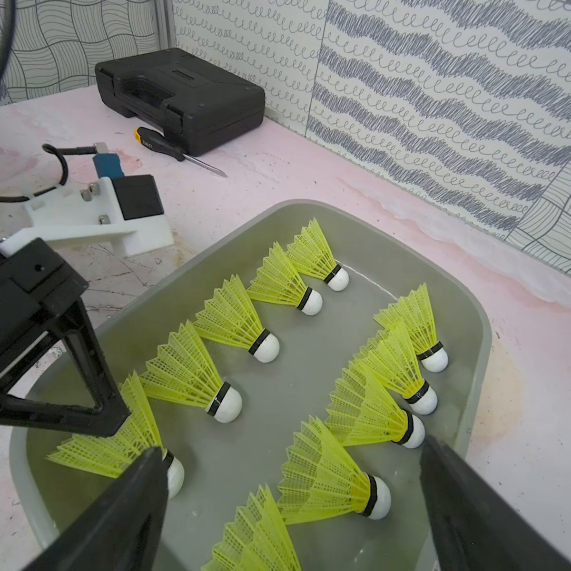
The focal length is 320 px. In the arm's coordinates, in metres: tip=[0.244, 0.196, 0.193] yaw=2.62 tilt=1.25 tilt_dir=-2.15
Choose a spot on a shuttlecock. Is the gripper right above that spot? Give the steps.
Shuttlecock: at (326, 488)
Going straight down, the gripper lands at: (256, 534)
Offset right in the image ≈ 0.042 m
Offset up in the image ≈ 0.024 m
Image right, in the arm's axes = (cos(yaw), sin(yaw)) = (cos(2.62), sin(2.62)) = (-0.867, 0.498)
Image up, in the arm's axes = (-sin(yaw), cos(yaw)) = (-0.498, -0.867)
Move = offset right · image right + offset up · image up = 0.042 · (-0.867, 0.498) + 0.024 · (-0.498, -0.867) = (-0.048, 0.000) m
Goal = tip + move = (0.244, 0.196) + (-0.048, 0.000) = (0.196, 0.196) m
Distance to move = √((-0.048)² + 0.000²) = 0.048 m
Lined up (within 0.02 m)? 0.048 ≥ 0.02, so no
